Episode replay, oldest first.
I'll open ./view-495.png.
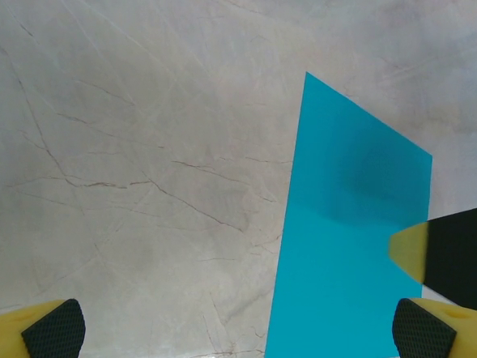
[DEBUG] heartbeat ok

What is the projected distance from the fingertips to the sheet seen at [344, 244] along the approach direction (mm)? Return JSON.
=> {"estimate_mm": 128}
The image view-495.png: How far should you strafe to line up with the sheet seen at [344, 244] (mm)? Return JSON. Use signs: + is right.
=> {"right_mm": 82}
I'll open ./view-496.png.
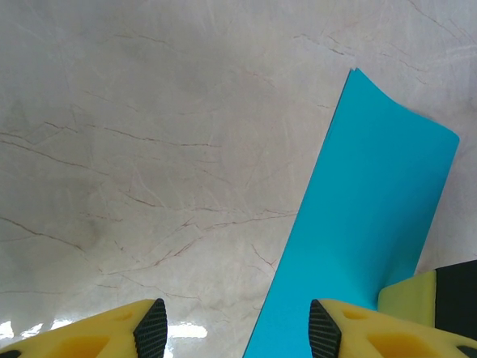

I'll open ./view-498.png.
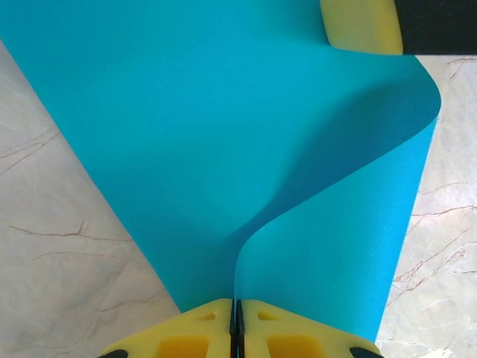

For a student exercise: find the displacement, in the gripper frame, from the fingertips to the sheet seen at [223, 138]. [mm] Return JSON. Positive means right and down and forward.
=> {"right_mm": -4, "down_mm": -47, "forward_mm": 20}
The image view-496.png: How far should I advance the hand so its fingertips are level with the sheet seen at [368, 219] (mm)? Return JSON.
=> {"estimate_mm": 92}
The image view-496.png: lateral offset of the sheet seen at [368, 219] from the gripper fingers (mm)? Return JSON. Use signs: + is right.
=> {"right_mm": 78}
